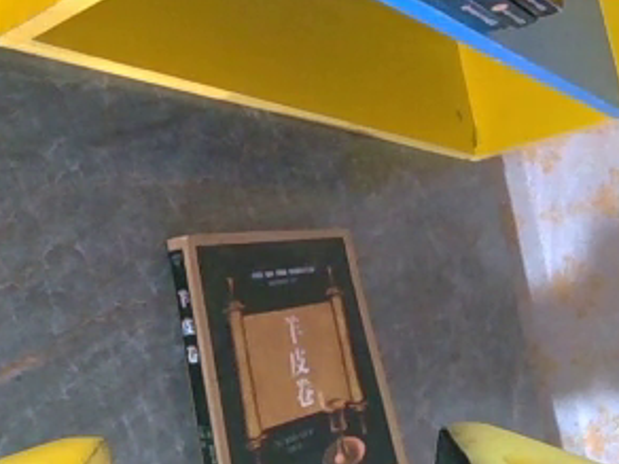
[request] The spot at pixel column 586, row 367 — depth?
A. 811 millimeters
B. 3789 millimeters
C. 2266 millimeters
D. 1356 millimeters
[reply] A
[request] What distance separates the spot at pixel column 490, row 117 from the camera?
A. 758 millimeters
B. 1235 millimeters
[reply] A
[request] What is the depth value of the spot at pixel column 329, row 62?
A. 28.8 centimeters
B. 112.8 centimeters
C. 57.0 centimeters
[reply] C
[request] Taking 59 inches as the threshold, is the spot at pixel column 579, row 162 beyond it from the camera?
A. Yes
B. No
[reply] B
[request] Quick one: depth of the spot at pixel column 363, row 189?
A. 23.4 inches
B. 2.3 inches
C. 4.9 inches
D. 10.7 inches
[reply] A
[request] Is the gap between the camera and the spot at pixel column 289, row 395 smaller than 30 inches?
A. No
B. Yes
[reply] B
